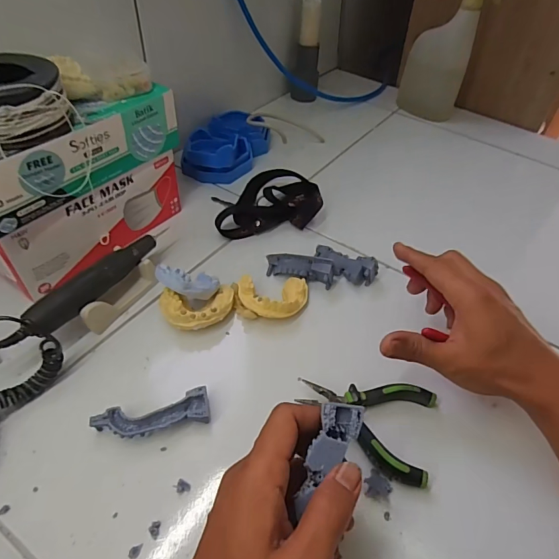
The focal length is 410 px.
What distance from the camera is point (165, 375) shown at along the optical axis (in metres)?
0.363

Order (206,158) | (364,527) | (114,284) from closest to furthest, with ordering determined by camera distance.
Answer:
(364,527) < (114,284) < (206,158)

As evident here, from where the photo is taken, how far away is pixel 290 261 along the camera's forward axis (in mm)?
445

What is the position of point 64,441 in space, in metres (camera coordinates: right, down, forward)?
(-0.164, 0.124, 0.316)

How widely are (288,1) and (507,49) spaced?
37.6 centimetres

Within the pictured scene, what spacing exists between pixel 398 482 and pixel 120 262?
31.4 cm

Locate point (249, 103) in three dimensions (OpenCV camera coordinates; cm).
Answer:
(-4.8, -29.3, 69.8)

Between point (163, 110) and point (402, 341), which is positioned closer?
point (402, 341)

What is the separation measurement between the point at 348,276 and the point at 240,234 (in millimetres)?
144

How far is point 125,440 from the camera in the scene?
31.7 centimetres

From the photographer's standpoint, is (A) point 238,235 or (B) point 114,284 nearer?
(B) point 114,284

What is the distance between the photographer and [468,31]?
2.141 ft

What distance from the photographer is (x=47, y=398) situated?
341 mm

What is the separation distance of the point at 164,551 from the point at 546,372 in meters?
0.301

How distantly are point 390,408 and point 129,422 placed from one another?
0.215m

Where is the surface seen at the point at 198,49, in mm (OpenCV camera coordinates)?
(-109, -313, 576)

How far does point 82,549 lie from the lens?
27.0 cm

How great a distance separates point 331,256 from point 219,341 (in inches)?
6.40

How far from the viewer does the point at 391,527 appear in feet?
0.935

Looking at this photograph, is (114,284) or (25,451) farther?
(114,284)

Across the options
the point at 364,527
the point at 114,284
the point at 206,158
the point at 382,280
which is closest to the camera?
the point at 364,527

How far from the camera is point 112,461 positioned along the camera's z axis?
0.307m

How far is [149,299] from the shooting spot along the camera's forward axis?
0.431 metres
